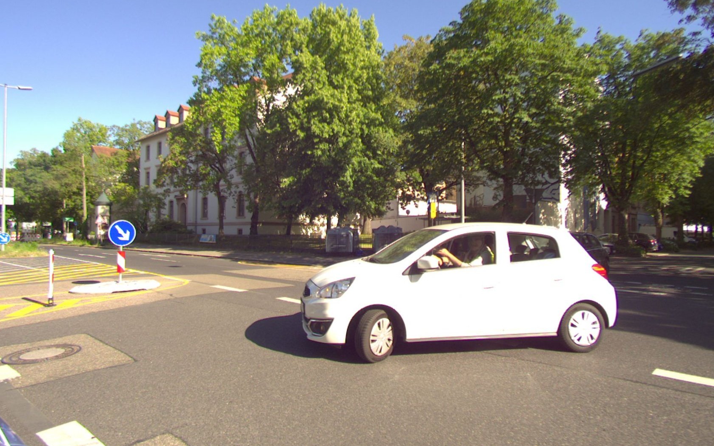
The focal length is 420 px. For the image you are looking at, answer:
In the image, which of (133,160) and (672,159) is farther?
(133,160)

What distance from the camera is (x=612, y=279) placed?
502cm

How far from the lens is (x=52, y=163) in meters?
49.4

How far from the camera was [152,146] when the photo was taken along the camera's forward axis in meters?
54.9

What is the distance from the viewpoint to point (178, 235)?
38565 millimetres

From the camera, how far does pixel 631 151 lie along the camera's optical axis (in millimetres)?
29491

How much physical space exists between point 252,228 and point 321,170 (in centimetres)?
1154

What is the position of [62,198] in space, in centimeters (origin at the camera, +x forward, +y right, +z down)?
(4601, -3324, -267)

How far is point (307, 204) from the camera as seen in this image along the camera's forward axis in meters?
26.2

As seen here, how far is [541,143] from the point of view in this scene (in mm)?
18911

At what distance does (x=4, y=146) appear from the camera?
70.8 feet

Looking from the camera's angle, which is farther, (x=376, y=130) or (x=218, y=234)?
(x=218, y=234)

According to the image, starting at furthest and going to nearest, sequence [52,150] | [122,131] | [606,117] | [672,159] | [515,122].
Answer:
1. [122,131]
2. [52,150]
3. [672,159]
4. [515,122]
5. [606,117]

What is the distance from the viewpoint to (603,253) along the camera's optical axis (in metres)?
5.15

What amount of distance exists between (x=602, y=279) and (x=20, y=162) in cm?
8741

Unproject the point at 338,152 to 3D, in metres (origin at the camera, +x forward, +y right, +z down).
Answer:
(24.91, -1.11, -4.04)

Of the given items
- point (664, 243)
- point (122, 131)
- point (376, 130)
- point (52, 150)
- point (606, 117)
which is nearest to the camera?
point (606, 117)

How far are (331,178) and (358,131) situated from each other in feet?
11.9

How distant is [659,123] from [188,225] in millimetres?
44555

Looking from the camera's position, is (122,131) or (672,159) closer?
(672,159)

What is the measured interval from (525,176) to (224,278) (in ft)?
50.9

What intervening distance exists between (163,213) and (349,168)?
35.7 metres

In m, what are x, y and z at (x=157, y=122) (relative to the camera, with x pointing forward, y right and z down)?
(56.58, -27.41, -13.46)
